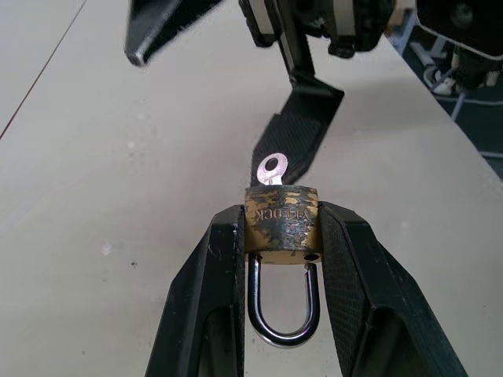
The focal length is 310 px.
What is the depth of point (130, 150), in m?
0.232
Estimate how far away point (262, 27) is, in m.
0.125
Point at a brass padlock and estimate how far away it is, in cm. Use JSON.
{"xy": [282, 224], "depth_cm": 9.0}
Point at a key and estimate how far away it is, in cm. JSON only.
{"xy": [273, 168], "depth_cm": 11.7}
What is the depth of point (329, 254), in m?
0.084
